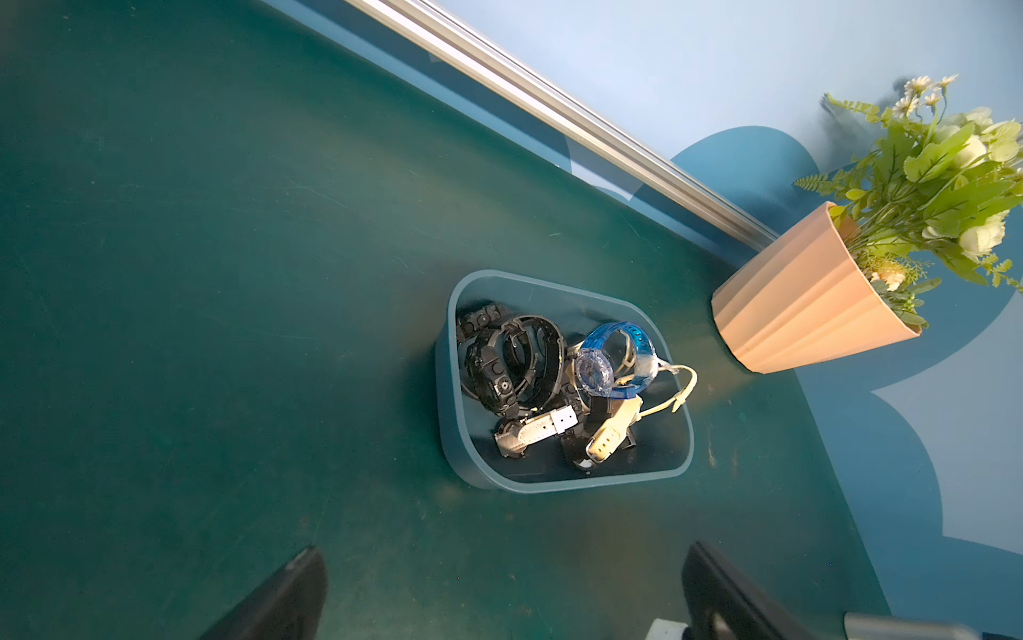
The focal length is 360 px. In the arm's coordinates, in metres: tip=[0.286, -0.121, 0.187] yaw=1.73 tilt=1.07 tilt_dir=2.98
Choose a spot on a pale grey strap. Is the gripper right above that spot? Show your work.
Pale grey strap: pixel (538, 429)
Where the gripper would land: (368, 548)
Gap right in the picture ≈ 0.099 m
Gap up in the picture ≈ 0.072 m
Picture right, in the arm's axes = (cos(yaw), sin(yaw)) = (cos(1.73), sin(1.73)) = (-0.159, 0.987)
Picture up, in the arm's axes = (-sin(yaw), cos(yaw)) = (-0.987, -0.159)
Move = gap right × picture right + gap up × picture up = 0.099 × (-0.159, 0.987) + 0.072 × (-0.987, -0.159) = (-0.087, 0.086) m
New position = tip + move = (0.286, -0.121) + (-0.087, 0.086) = (0.199, -0.035) m
Distance to move = √((-0.087)² + 0.086²) = 0.122 m
Lined up (within 0.02 m)? 0.122 ≥ 0.02, so no
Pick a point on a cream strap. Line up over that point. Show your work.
Cream strap: pixel (609, 439)
Where the gripper would land: (368, 548)
Gap right in the picture ≈ 0.174 m
Gap up in the picture ≈ 0.075 m
Picture right, in the arm's axes = (cos(yaw), sin(yaw)) = (cos(1.73), sin(1.73)) = (-0.159, 0.987)
Picture up, in the arm's axes = (-sin(yaw), cos(yaw)) = (-0.987, -0.159)
Move = gap right × picture right + gap up × picture up = 0.174 × (-0.159, 0.987) + 0.075 × (-0.987, -0.159) = (-0.102, 0.160) m
New position = tip + move = (0.286, -0.121) + (-0.102, 0.160) = (0.184, 0.039) m
Distance to move = √((-0.102)² + 0.160²) = 0.190 m
Already lined up (within 0.02 m)? 0.190 ≥ 0.02, so no
